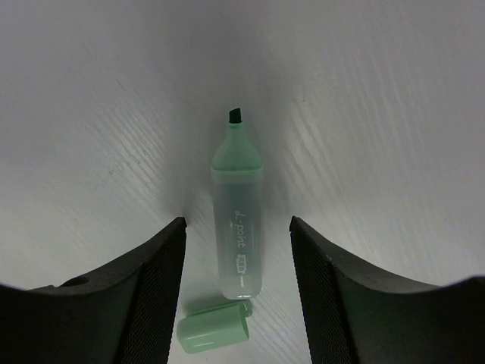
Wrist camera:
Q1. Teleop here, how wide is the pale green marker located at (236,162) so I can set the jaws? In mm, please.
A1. 24 millimetres

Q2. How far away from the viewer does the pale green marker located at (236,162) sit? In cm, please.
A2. 13.3 centimetres

